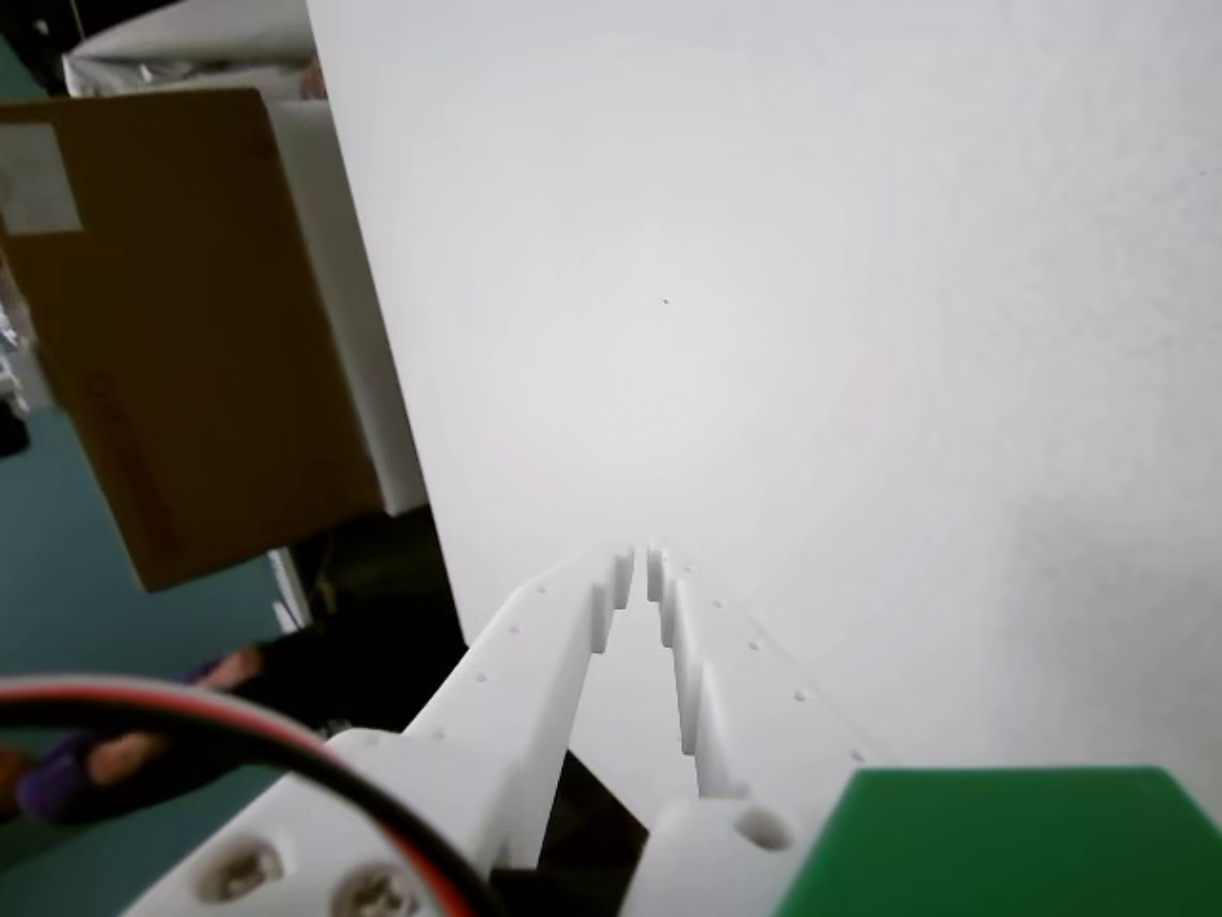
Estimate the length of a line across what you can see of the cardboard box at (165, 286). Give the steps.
Physical span ≈ 46.5 cm
Opposite edges: (109, 99), (247, 558)
Span in the image = √((247 − 109)² + (558 − 99)²) = 479 px
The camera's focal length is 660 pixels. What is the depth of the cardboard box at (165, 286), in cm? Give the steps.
Depth = focal length × physical span ÷ span in the image = 660 × 46.5 ÷ 479 = 64.1 cm
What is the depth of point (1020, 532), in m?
0.133
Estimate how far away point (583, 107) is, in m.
0.191
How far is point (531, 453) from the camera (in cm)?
31.8
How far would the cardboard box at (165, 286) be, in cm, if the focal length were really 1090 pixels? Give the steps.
Depth = focal length × physical span ÷ span in the image = 1090 × 46.5 ÷ 479 = 105.8 cm
